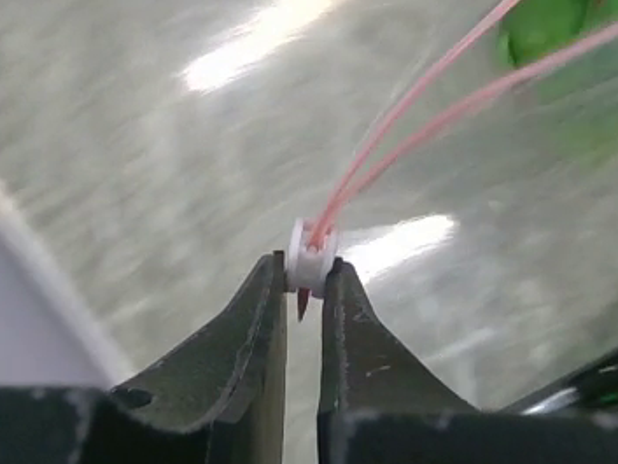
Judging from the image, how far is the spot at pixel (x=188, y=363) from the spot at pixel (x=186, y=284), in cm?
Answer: 35
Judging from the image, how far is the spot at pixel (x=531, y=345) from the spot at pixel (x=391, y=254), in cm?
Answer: 10
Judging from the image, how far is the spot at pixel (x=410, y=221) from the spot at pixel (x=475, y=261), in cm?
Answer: 5
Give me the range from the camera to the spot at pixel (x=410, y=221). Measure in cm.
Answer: 41
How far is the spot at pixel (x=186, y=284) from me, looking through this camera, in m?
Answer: 0.44
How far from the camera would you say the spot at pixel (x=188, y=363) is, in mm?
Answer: 91
